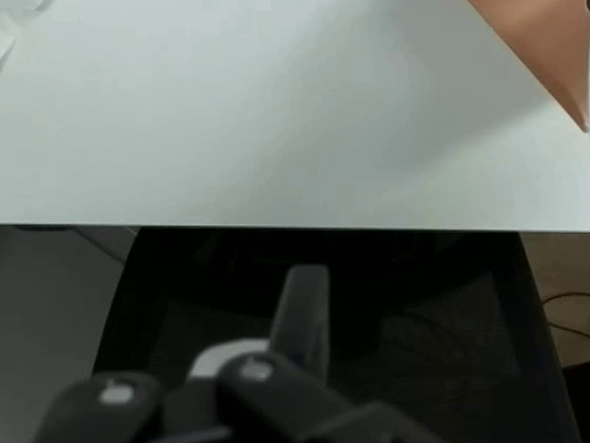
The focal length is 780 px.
What's the camera depth reading for pixel (93, 424) in cm? Round it. Don't use digits.
Ten centimetres.
What's the camera depth reading for pixel (545, 171) in cm? Round it. Don't use digits.
Fifty-five centimetres.
What's the camera depth reading for pixel (282, 390) in cm? Round it. Don't use digits.
Eleven centimetres.
What's the camera depth reading for pixel (237, 332) in cm? Round it. Don't use digits.
Seventy-one centimetres.
What's the camera depth reading for pixel (210, 123) in cm? Round it. Don't use digits.
Fifty-eight centimetres.
What's the camera depth reading for pixel (142, 218) in cm? Round it. Don't use digits.
Sixty-eight centimetres.
In this picture, how far from the camera is pixel (157, 222) in cm? Round it. Don't use digits.
Sixty-eight centimetres.
